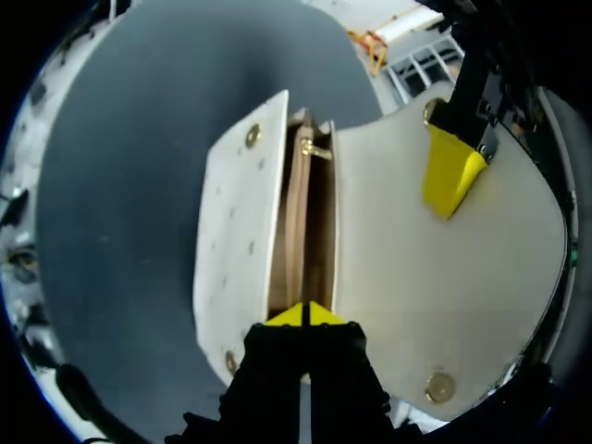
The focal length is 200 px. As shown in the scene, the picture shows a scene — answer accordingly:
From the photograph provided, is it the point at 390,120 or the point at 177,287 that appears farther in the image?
the point at 177,287

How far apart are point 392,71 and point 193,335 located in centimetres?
379.2

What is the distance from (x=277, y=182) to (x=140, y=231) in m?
0.161

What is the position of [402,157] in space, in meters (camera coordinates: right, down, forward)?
(0.058, -0.043, 0.102)

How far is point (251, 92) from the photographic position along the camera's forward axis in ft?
0.744

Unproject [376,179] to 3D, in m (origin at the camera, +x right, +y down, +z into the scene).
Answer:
(0.047, -0.033, 0.121)

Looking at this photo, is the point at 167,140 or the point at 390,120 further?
the point at 167,140

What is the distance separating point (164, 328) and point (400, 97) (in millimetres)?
3656

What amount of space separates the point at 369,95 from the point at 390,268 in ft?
1.642

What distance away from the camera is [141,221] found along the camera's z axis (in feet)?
0.487

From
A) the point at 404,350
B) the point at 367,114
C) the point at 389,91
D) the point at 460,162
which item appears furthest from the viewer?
the point at 389,91

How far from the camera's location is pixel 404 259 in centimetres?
10.3

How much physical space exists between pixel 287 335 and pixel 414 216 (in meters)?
0.088

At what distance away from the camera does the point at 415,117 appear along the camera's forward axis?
8.9cm

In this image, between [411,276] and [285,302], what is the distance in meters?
0.073

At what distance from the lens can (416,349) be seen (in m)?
0.088

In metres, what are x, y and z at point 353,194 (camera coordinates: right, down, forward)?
(0.035, -0.025, 0.136)

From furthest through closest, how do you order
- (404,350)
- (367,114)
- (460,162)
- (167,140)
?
(367,114) > (167,140) > (404,350) > (460,162)

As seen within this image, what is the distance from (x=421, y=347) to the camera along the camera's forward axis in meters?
0.086

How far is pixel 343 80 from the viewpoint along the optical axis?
0.359 meters

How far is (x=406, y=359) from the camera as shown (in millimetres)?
92

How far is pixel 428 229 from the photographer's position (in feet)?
0.294

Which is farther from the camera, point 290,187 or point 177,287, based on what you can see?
point 177,287
